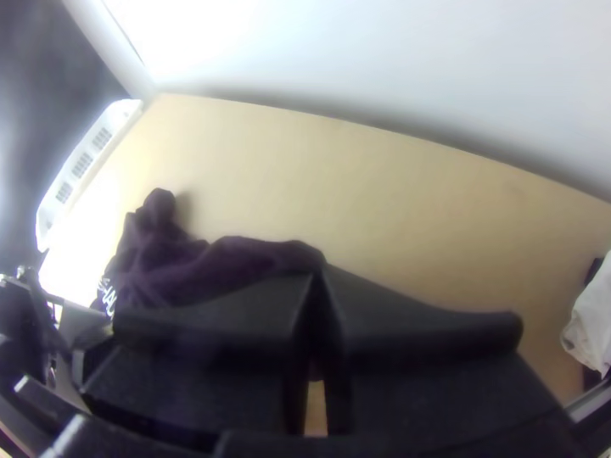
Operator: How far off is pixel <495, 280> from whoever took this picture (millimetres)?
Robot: The depth is 279 millimetres.
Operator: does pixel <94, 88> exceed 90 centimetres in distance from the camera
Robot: yes
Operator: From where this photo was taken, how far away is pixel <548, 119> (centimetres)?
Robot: Depth: 30 centimetres.
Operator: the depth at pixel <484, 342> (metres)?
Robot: Roughly 0.04 metres.
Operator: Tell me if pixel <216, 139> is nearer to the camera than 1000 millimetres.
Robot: yes
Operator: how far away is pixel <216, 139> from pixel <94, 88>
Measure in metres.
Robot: It's about 1.40 metres.
